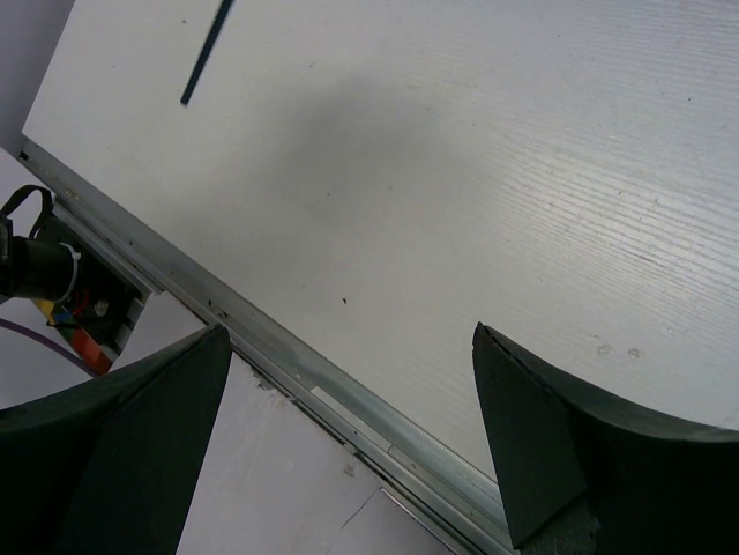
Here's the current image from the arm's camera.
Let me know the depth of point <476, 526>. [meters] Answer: Around 0.271 m.
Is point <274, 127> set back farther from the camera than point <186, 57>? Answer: No
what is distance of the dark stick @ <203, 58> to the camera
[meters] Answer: 0.457 m or so.
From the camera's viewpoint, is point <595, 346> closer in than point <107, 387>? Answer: No
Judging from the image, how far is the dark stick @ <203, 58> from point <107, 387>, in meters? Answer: ~0.460 m
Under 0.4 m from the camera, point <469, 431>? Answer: Yes
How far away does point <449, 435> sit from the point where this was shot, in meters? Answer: Estimated at 0.286 m.
